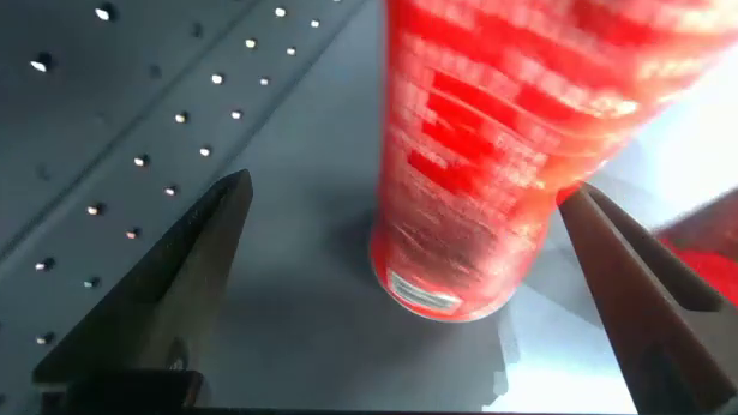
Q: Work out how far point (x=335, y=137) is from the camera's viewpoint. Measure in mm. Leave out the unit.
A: 211
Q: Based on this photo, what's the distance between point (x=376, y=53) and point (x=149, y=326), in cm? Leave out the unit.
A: 21.2
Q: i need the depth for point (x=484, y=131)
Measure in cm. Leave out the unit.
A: 8.3
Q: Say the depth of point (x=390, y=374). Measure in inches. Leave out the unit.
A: 6.0
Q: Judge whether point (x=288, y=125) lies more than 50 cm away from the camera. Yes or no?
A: no
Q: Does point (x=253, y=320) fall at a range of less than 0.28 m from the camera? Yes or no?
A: yes
